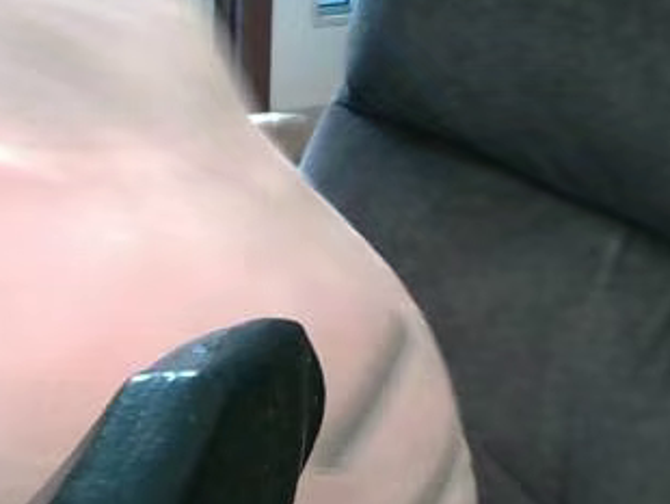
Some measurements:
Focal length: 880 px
* **range the spot at (634,128) to the spot at (346,115) (m):** 0.24
* **the spot at (634,128) distance to camera (m):** 0.47
* **d(the spot at (154,474), the spot at (290,329)) (m):** 0.04
* **which nearer the spot at (290,329) vs the spot at (601,280):** spot at (290,329)
